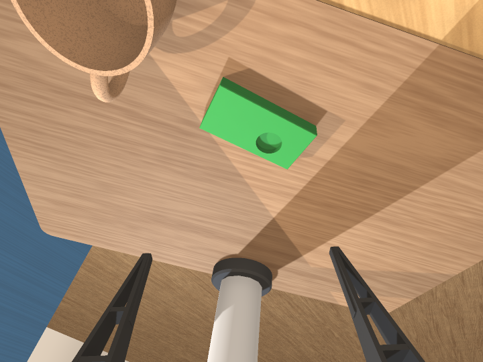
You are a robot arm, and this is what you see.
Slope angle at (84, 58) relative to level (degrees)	90°
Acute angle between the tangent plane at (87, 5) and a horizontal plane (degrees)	81°
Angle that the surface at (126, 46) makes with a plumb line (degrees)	5°
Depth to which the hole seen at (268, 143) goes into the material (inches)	0.2 inches
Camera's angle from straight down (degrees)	45°
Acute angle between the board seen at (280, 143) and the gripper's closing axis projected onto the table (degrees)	28°
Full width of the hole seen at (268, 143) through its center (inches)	0.9 inches
